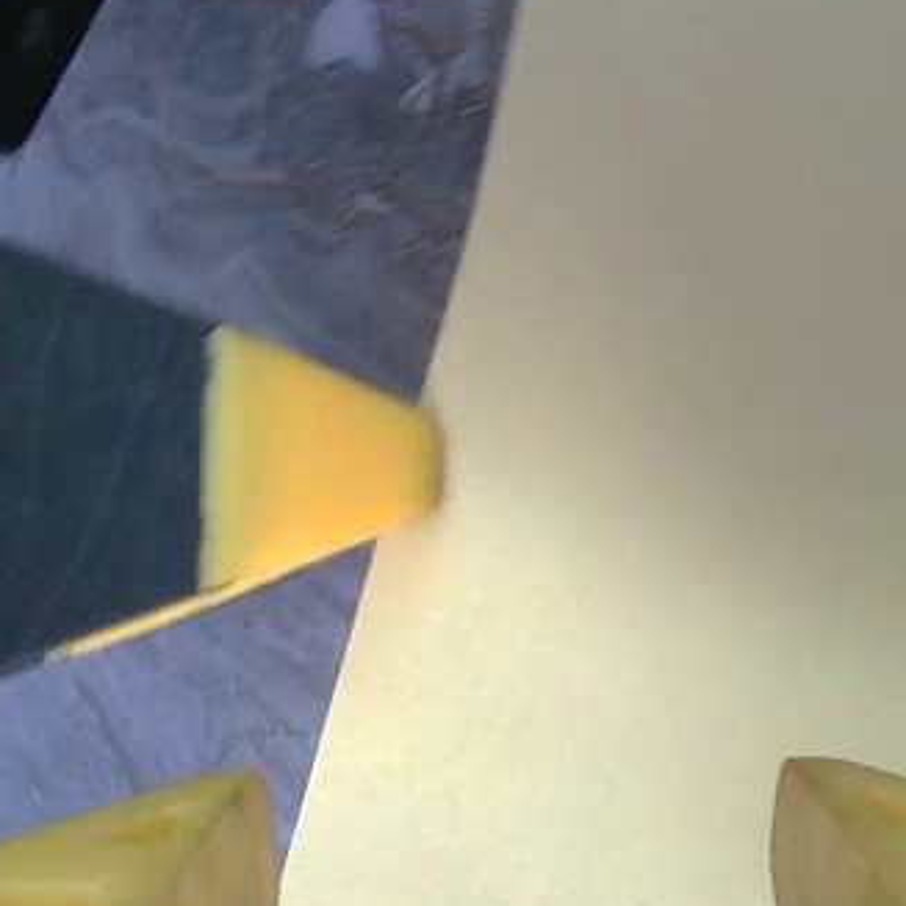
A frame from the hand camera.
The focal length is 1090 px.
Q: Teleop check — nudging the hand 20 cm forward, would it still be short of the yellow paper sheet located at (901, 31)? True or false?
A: false
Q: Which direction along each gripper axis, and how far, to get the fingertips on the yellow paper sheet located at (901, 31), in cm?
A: In the gripper's frame, the offset from the fingertips to the yellow paper sheet located at (901, 31) is 5.2 cm to the right, 5.6 cm up and 8.4 cm forward.
